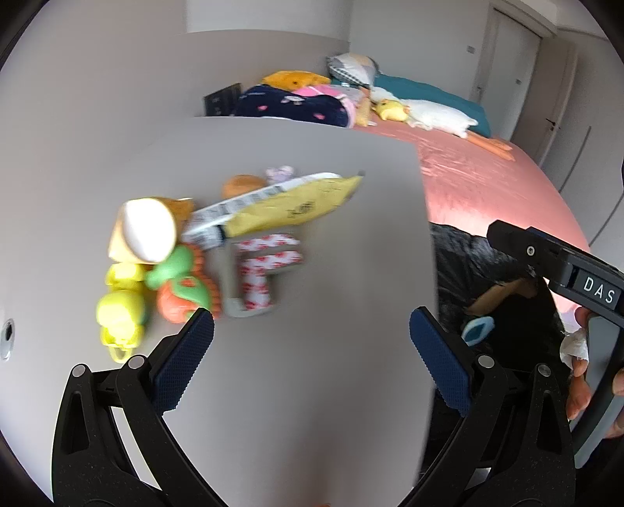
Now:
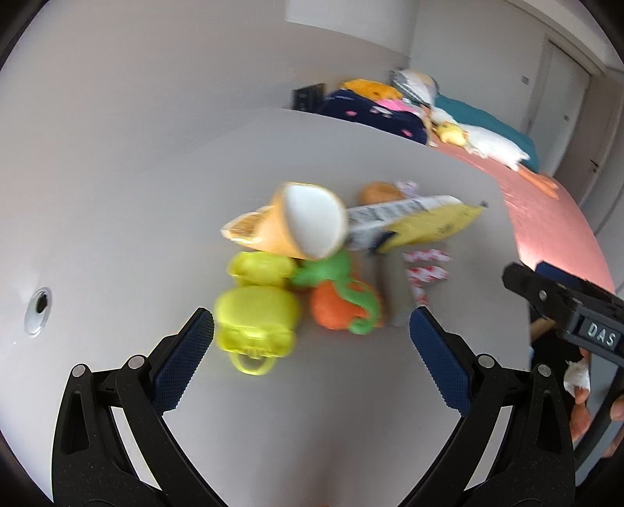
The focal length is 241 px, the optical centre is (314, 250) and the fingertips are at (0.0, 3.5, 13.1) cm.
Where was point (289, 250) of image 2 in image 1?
[131, 258]
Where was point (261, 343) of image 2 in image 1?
[121, 337]
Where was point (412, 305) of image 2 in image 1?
[243, 296]
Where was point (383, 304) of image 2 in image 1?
[218, 296]
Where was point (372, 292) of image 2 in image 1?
[204, 286]
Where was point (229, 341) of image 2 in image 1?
[107, 338]
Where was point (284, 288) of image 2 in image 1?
[138, 290]
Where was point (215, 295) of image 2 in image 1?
[97, 302]
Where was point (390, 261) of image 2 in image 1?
[225, 254]
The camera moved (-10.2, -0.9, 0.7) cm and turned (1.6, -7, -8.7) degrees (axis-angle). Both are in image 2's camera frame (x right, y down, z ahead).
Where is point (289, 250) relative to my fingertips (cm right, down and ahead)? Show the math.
Same point in image 1: (131, 258)
Lens distortion: too large to triangulate
Depth ≈ 15.0 cm
Right of the camera = (x - centre x) × depth / focal length = (289 - 314) × 15.0 / 241 = -1.6 cm
Down from the camera = (y - centre y) × depth / focal length = (250 - 250) × 15.0 / 241 = 0.0 cm
From the fingertips = (right, down, depth) - fingertips = (-1.6, 0.0, 15.0) - (0.0, 3.5, 13.1) = (-1.6, -3.5, 1.9) cm
Would the fingertips close on that exact spot? no
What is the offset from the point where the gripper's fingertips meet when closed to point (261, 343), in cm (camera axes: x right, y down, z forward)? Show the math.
Same point in image 1: (121, 337)
Lens distortion: too large to triangulate
Depth ≈ 13.6 cm
Right of the camera ≈ -3.2 cm
Down from the camera ≈ 5.7 cm
From the fingertips = (right, down, depth) - fingertips = (-3.2, 5.7, 13.6) - (0.0, 3.5, 13.1) = (-3.2, 2.2, 0.5) cm
Would the fingertips close on that exact spot? no
